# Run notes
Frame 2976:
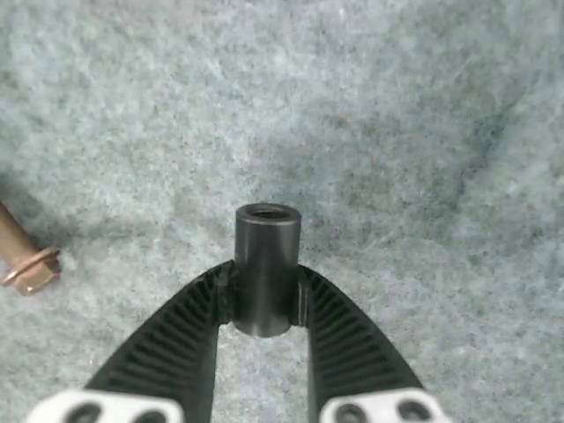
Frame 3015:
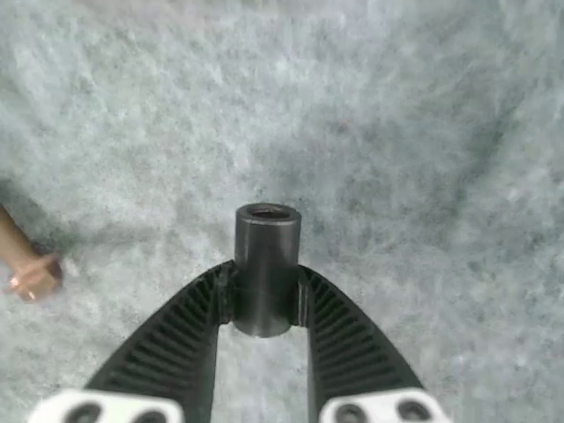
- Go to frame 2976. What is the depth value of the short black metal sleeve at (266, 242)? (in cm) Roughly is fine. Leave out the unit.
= 11
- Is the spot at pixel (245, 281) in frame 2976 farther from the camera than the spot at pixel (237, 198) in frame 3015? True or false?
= False
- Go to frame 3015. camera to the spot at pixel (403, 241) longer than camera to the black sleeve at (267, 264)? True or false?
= True
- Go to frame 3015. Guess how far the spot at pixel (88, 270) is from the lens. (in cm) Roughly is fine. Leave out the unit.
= 15
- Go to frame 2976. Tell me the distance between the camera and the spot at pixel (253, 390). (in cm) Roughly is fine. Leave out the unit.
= 16
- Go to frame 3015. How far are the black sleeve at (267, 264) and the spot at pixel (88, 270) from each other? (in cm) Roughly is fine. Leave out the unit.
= 8
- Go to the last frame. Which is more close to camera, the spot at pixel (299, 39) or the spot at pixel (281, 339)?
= spot at pixel (299, 39)
